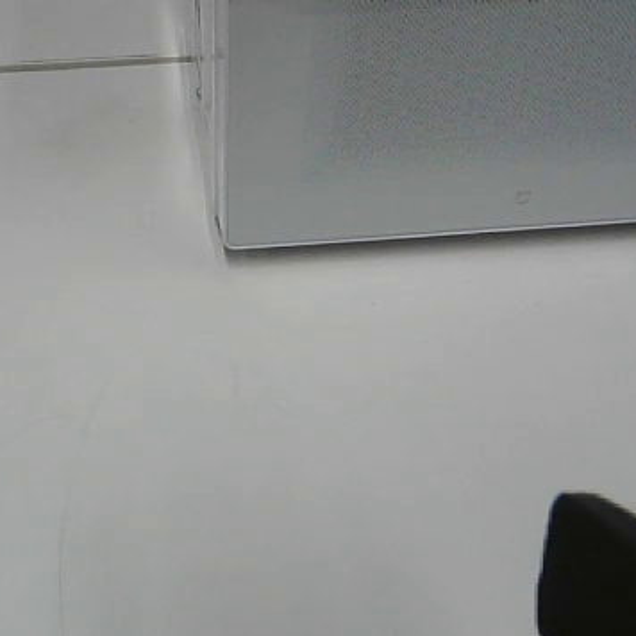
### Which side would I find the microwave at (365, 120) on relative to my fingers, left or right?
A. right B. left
A.

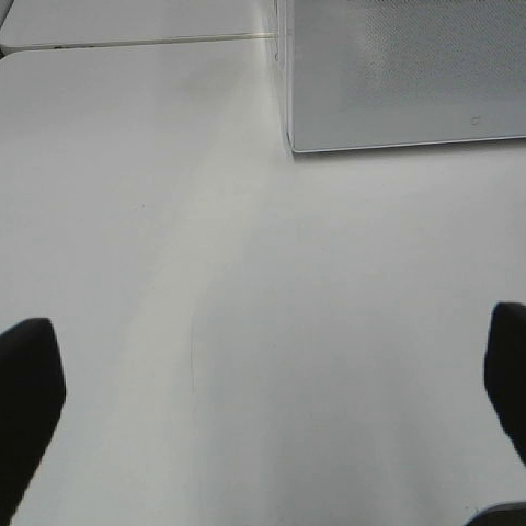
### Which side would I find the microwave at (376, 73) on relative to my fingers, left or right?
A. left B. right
B.

